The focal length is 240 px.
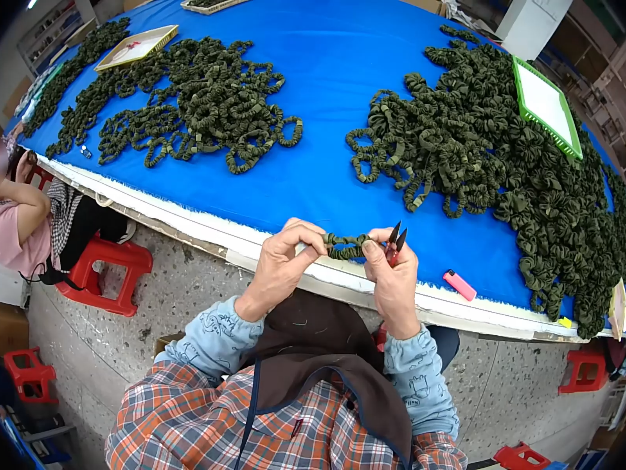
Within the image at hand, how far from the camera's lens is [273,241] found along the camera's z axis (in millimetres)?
282

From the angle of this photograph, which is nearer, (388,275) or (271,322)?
(388,275)

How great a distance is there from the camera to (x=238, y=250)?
15.31 inches

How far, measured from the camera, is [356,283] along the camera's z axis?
380mm

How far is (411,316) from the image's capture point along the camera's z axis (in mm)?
273

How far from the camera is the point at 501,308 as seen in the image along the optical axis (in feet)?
1.21

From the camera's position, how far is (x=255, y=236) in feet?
1.30

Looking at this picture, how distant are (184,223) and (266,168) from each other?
187 mm

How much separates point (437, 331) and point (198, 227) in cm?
58.3

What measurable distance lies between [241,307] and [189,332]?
10.9 cm

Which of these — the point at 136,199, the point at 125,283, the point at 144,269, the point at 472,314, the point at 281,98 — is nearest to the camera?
the point at 472,314

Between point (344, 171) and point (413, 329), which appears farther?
point (344, 171)

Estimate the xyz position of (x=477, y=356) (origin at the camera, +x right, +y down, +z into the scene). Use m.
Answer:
(0.990, 0.741, 1.065)

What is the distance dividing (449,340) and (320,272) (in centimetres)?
45.1

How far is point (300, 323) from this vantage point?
512 mm

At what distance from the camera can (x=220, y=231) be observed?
398 millimetres

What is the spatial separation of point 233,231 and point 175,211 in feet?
0.43

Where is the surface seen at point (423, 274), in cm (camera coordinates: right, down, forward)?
(19.5, 7.1, 38.8)

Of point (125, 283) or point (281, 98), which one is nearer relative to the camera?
point (281, 98)

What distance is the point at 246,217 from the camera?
407 mm

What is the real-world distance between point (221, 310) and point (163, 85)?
69.6 centimetres

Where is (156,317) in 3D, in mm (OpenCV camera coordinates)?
(-866, 457, 1071)

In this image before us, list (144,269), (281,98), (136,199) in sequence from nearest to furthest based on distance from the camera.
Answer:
1. (136,199)
2. (281,98)
3. (144,269)
